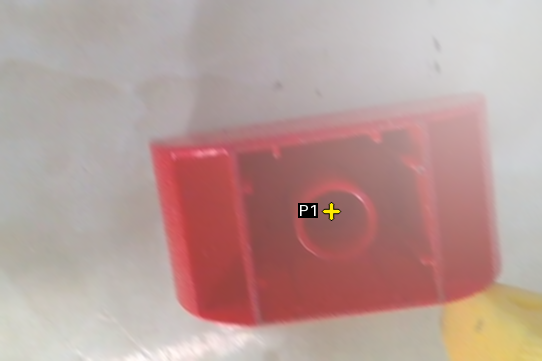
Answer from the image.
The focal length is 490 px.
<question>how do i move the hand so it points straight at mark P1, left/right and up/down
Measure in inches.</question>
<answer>right by 0.8 inches, up by 0.9 inches</answer>
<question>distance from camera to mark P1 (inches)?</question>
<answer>3.2 inches</answer>
